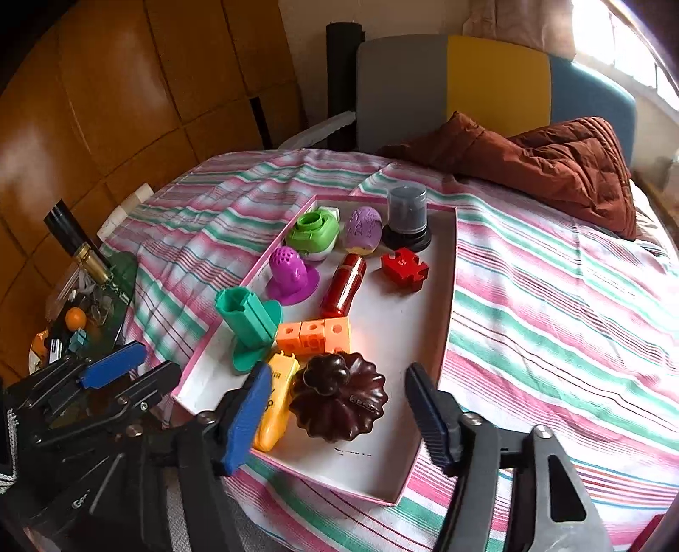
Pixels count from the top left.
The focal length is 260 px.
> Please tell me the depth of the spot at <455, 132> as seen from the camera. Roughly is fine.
The camera is 13 in from the spot at <455, 132>.
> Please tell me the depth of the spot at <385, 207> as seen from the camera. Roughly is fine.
The camera is 12 in from the spot at <385, 207>.
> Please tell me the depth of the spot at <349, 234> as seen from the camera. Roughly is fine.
The camera is 11 in from the spot at <349, 234>.
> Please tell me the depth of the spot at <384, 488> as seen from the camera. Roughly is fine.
The camera is 5 in from the spot at <384, 488>.
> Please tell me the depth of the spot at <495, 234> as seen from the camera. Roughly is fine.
The camera is 11 in from the spot at <495, 234>.
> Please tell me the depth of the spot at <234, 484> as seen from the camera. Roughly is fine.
The camera is 6 in from the spot at <234, 484>.
